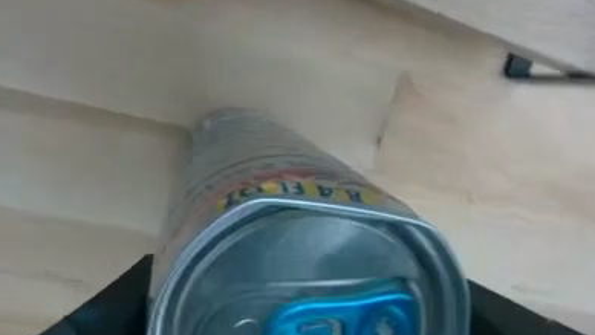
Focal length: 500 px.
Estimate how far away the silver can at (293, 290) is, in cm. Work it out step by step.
Physical span ≈ 5.0 cm
Edge pixels: (153, 279), (469, 306)
Apparent span = sqrt((469 - 153)^2 + (306 - 279)^2) = 317 px
Depth = focal length * physical span / apparent span = 500 * 5.0 / 317 = 7.9 cm
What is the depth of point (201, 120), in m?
0.198
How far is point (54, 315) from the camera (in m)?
0.208
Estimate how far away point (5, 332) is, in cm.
20.7
